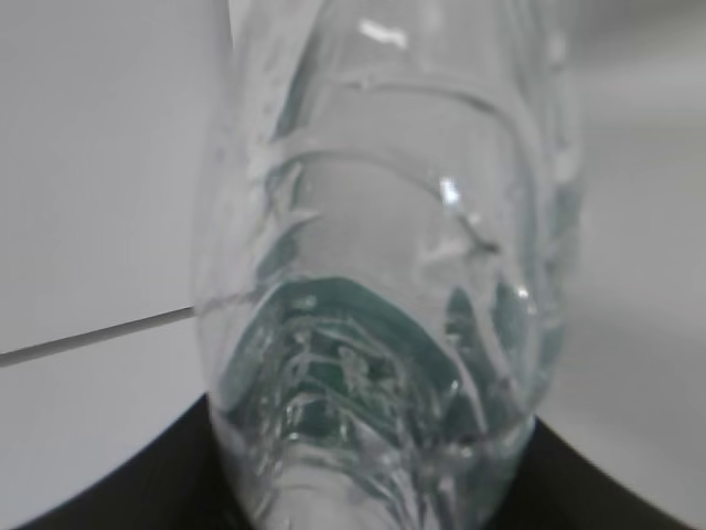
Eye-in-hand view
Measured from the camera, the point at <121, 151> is 35 centimeters away.
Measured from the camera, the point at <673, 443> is 22 centimeters away.
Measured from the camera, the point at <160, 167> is 37 centimeters away.
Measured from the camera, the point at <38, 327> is 32 centimeters away.
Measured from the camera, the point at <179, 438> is 9 centimeters away.
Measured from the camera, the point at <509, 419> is 9 centimeters away.
